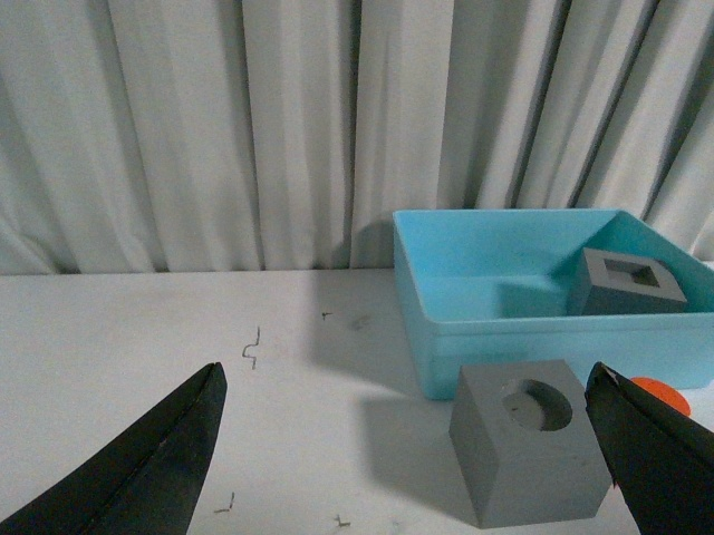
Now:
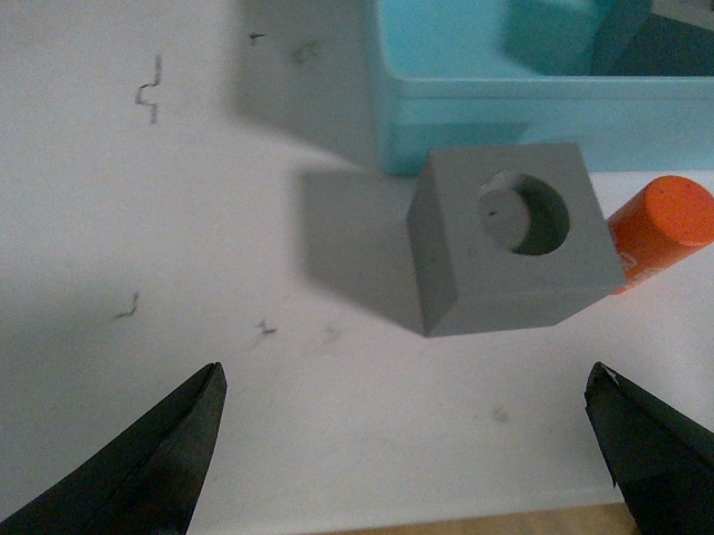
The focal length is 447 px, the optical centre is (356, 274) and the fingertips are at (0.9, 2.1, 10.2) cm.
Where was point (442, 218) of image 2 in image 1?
[478, 409]
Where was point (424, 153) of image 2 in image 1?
[456, 376]
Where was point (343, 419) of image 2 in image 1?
out of view
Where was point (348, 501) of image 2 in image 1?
out of view
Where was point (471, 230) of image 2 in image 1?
[500, 414]
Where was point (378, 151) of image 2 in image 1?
[420, 383]
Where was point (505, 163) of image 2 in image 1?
[517, 372]
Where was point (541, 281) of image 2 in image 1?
[560, 448]
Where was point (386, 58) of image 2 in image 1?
[424, 311]
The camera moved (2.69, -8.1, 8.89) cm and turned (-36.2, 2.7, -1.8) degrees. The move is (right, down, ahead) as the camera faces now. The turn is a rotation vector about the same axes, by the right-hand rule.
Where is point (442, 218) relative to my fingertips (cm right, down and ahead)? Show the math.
Same point in image 1: (478, 409)
Lens distortion: small
Corrected for the turn = (478, 409) rotated by (36.2, -2.7, 1.8) degrees = (457, 120)
Parallax in y = 120 − 218 = -98 px
Pixels from centre = 120 − 274 = -154 px
Depth = (focal length × move down − pixels from centre × move ahead) ÷ parallax = (447 × (-8.1) − (-154) × 8.89) ÷ (-98) = (-3620.7 − (-1369.06)) ÷ (-98) = -2251.64 ÷ (-98) = 23.0 cm
Right of the camera = (x − centre x) × depth ÷ focal length = (442 − 356) × 23.0 ÷ 447 = 4.4 cm
Down from the camera = (y − centre y) × depth ÷ focal length = (218 − 274) × 23.0 ÷ 447 = -2.9 cm
From the fingertips = (right, down, depth) − fingertips = (4.4, -2.9, 23.0) − (0.9, 2.1, 10.2) = (3.5, -5.0, 12.8) cm
If I closed now, would that point be between the fingertips? no
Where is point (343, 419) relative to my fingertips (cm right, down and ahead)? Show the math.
Same point in image 1: out of view, so can't triangulate
Depth by eye ≈ 26.7 cm
Right of the camera = (x − centre x) × depth ÷ focal length = (343 − 356) × 26.7 ÷ 447 = -0.8 cm
Down from the camera = (y − centre y) × depth ÷ focal length = (419 − 274) × 26.7 ÷ 447 = 8.7 cm
From the fingertips = (right, down, depth) − fingertips = (-0.8, 8.7, 26.7) − (0.9, 2.1, 10.2) = (-1.7, 6.6, 16.5) cm
If I closed now, would that point be between the fingertips? no
